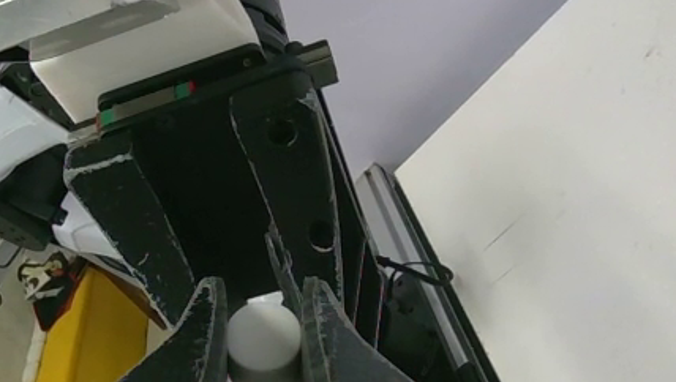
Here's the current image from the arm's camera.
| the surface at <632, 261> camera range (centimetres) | 50.0 |
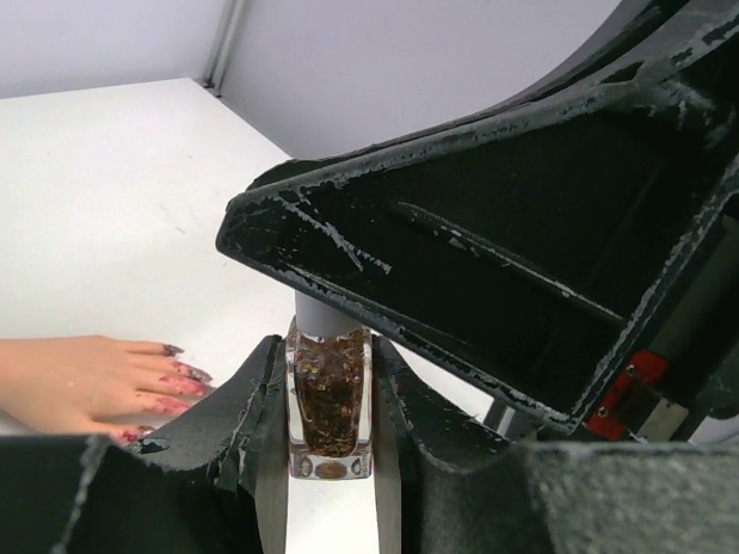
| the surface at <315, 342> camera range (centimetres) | 12.4 |
